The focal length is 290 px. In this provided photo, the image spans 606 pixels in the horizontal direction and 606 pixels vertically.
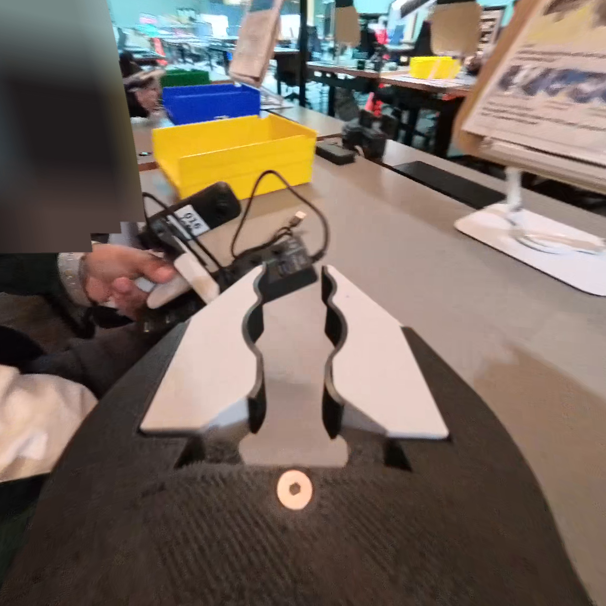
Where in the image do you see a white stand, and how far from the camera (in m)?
[546,257], 0.436 m

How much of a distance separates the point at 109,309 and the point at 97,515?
28.7 cm

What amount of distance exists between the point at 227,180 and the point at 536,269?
0.521 metres

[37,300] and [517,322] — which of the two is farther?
[37,300]

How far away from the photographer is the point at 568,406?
0.274 meters

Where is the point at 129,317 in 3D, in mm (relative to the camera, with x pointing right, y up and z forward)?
(-177, -14, 288)

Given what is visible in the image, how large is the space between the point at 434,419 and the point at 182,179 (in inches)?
20.91

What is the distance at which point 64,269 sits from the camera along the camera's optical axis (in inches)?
11.16

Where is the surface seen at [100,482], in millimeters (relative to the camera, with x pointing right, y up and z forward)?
(-38, -34, 55)

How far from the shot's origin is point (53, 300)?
36.18 inches

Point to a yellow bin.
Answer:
(235, 150)

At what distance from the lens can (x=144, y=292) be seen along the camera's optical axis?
0.922 feet

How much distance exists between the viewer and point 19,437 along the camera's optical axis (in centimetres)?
22.9

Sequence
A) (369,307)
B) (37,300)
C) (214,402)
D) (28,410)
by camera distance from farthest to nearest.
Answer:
(37,300) > (28,410) > (369,307) > (214,402)

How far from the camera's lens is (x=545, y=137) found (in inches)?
13.61

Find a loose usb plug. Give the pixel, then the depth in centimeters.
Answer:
(299,217), 47.8 centimeters

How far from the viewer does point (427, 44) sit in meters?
2.811

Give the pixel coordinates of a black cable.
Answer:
[280, 179]

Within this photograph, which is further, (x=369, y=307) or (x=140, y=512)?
(x=369, y=307)

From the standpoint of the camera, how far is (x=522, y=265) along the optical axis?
0.429 metres

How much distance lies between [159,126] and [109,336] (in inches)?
33.89

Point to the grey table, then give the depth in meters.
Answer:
[416,246], 0.461 meters

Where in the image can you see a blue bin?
(210, 102)
